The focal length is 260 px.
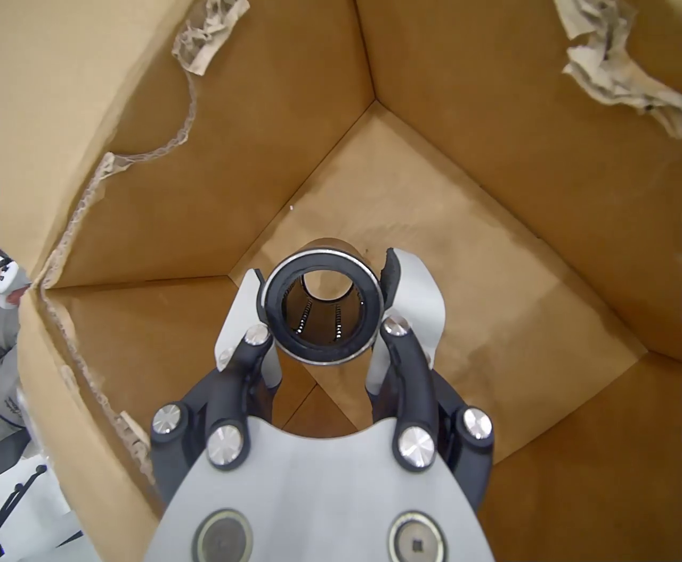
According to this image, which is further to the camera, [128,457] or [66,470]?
[66,470]

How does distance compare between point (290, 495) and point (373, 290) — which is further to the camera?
point (373, 290)

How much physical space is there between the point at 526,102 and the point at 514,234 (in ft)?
0.374

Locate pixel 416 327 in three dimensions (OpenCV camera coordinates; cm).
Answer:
(3.0, 2.0, 8.9)

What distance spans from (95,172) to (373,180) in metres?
0.181

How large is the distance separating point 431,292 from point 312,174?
0.178 metres

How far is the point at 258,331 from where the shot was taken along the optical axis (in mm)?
94

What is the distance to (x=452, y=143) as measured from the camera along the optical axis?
174 mm

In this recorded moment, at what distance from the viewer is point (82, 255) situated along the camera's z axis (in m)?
0.127

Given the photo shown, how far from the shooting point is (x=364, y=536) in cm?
4.4

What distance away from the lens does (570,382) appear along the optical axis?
175 mm

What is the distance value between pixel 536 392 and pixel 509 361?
0.032 metres

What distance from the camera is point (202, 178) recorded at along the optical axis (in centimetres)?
14.9

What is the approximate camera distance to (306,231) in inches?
9.37

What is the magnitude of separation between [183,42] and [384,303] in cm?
12.8

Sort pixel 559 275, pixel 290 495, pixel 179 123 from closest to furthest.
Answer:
pixel 290 495
pixel 179 123
pixel 559 275

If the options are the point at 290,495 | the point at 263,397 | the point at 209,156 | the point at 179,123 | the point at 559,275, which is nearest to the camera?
the point at 290,495

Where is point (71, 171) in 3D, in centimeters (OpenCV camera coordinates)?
(-11.6, -4.4, 10.7)

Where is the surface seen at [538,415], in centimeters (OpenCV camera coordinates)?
(16.4, 11.5, 18.4)

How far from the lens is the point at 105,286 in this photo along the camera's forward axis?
0.154 meters

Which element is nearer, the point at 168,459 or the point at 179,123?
the point at 168,459

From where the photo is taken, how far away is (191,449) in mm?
67

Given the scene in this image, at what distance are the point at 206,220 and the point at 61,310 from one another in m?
0.095
